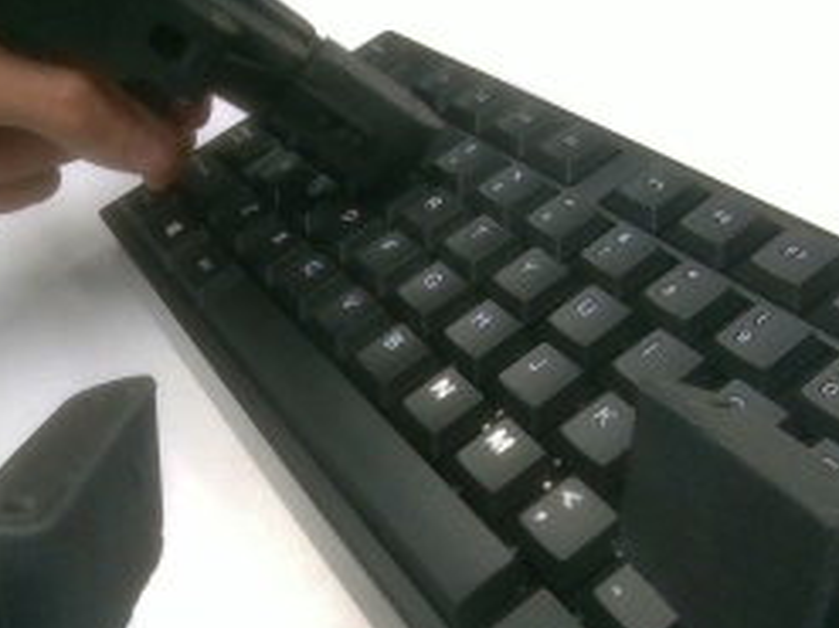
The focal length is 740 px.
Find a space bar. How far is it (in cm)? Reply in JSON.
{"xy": [460, 565], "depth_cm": 13.9}
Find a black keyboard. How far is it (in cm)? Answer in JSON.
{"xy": [433, 320], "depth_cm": 17.9}
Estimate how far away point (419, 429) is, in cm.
16.1
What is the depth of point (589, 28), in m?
0.273
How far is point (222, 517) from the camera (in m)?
0.183
